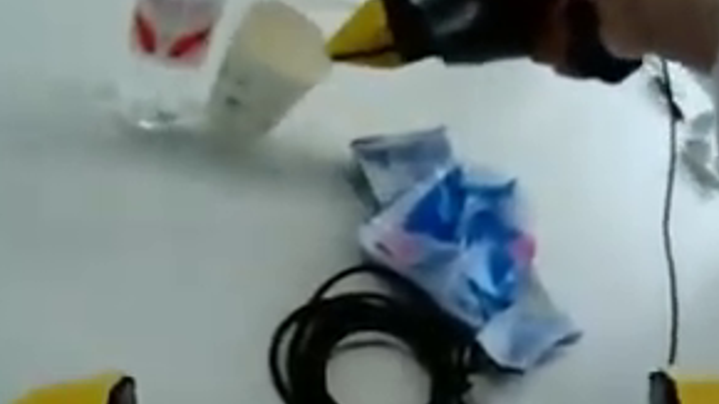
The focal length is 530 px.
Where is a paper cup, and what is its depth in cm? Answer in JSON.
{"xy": [278, 60], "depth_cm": 32.5}
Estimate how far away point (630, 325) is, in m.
0.445
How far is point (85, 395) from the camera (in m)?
0.085
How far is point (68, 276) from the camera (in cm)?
23.6
